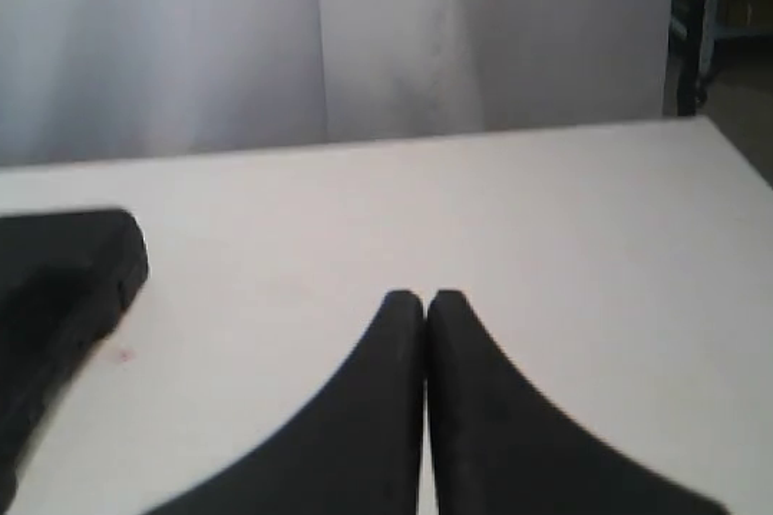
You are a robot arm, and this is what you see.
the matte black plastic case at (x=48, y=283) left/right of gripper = Left
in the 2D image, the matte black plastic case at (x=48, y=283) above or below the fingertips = Above
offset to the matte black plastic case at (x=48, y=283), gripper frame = Left 22.8 cm / down 14.0 cm / forward 30.0 cm
